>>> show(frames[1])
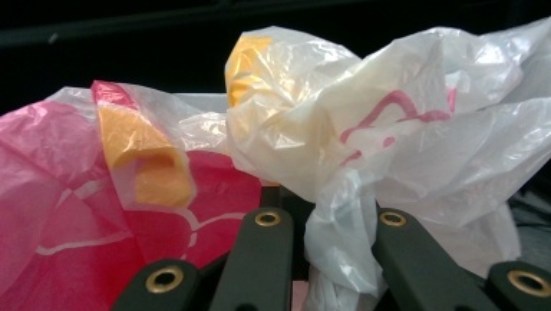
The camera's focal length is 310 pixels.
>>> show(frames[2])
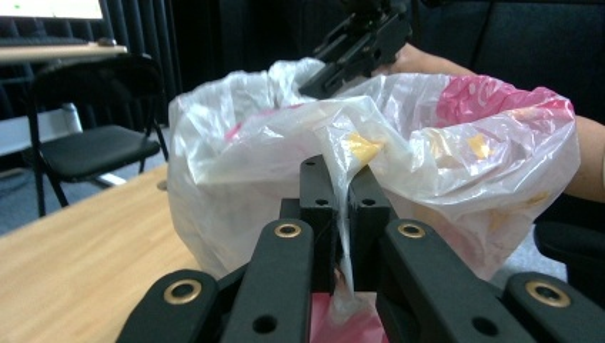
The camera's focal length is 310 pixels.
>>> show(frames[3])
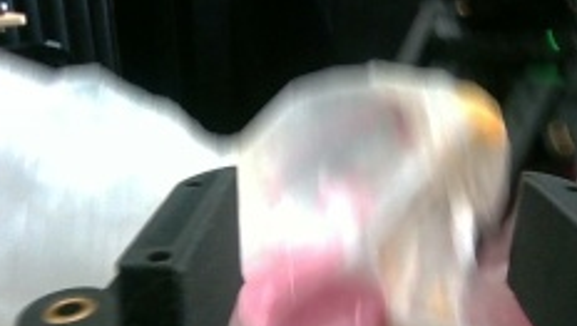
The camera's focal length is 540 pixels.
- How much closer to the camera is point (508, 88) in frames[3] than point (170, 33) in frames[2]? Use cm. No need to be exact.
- 204 cm
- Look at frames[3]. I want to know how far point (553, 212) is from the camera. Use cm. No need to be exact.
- ~9 cm
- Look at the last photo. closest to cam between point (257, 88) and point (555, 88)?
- point (555, 88)
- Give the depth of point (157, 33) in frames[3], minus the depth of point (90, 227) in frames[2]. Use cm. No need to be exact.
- 130 cm
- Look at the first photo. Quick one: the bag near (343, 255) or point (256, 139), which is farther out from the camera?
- point (256, 139)
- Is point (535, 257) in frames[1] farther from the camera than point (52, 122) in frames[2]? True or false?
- false
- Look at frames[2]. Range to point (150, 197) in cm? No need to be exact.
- ~56 cm
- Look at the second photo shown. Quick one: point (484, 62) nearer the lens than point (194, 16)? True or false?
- true
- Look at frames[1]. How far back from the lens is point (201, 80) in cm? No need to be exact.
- ~116 cm
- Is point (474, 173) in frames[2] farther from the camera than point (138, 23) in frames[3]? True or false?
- false
